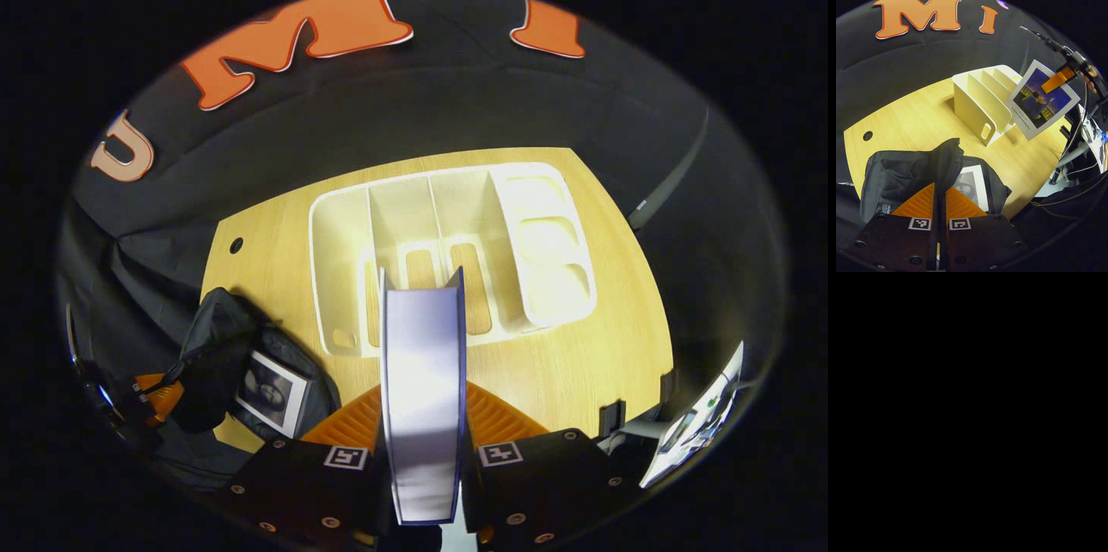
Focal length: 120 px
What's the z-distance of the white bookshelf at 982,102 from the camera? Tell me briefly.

Looks like 0.450 meters.

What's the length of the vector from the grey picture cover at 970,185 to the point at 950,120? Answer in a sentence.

My estimate is 0.299 meters.

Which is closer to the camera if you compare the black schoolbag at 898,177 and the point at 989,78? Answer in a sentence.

It's the black schoolbag at 898,177.

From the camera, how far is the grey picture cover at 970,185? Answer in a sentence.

The camera is 0.318 meters from the grey picture cover at 970,185.

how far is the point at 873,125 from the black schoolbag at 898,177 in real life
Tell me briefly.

Straight line: 0.337 meters.

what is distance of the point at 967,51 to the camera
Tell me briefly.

Maybe 0.511 meters.

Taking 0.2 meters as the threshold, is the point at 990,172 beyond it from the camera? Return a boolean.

true

